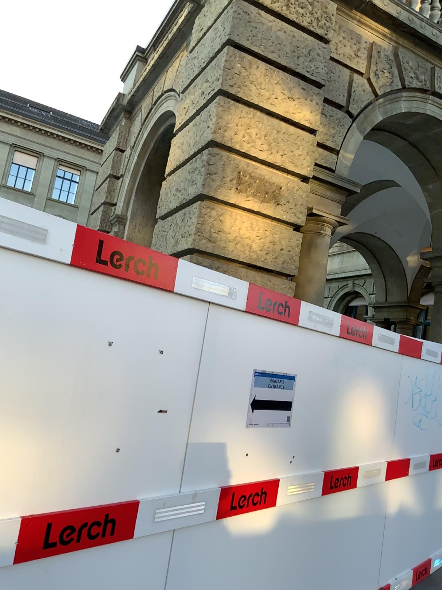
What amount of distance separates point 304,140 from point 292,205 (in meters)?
0.69

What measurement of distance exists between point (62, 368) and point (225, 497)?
1.16 metres

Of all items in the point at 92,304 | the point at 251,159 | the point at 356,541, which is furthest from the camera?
the point at 251,159

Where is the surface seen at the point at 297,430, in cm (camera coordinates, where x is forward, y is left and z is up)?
(287, -45, -83)

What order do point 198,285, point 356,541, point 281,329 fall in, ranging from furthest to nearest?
point 356,541
point 281,329
point 198,285

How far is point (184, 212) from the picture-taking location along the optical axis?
451 centimetres

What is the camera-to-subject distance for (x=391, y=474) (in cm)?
396

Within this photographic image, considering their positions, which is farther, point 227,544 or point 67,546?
point 227,544

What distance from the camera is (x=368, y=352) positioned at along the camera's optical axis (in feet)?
11.7

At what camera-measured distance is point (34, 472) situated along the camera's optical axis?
1.65 metres

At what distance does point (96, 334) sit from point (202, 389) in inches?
25.8

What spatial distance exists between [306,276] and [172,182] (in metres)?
1.62

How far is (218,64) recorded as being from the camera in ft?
15.5

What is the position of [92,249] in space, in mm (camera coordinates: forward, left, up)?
(1787, 466, 144)

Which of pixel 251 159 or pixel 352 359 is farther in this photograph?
pixel 251 159

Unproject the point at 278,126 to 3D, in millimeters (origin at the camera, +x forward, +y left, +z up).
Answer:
(4836, -574, 1591)

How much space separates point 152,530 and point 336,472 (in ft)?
5.29

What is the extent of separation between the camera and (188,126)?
4.96m

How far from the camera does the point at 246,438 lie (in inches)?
99.2

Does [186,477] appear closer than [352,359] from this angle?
Yes

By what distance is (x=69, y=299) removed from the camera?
5.72 feet

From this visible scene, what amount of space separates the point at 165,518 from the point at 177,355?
2.30 ft

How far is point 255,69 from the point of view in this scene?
4777 mm
